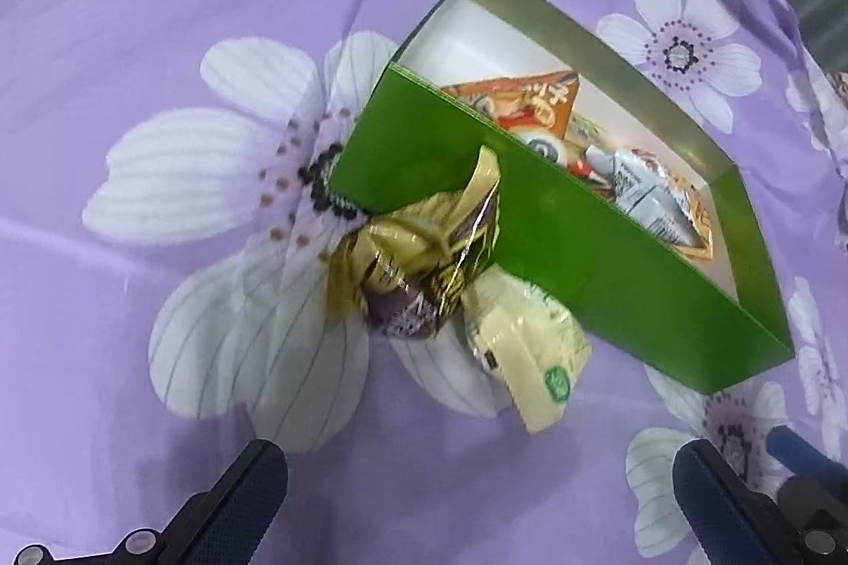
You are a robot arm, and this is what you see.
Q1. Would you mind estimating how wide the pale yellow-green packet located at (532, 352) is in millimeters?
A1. 40

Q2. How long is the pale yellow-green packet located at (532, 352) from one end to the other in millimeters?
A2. 57

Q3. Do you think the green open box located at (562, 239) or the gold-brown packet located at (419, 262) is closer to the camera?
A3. gold-brown packet

